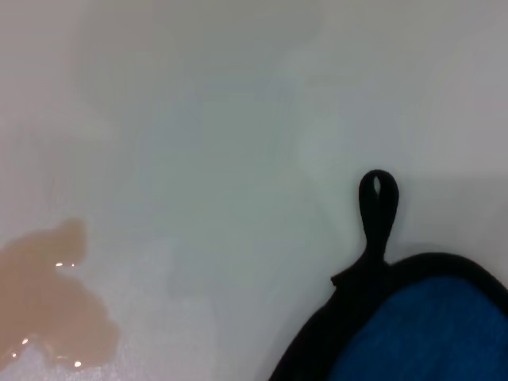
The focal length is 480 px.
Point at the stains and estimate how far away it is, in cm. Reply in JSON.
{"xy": [48, 309], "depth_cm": 18.2}
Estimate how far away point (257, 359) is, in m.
0.182
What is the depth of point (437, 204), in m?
0.199
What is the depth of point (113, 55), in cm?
20.8
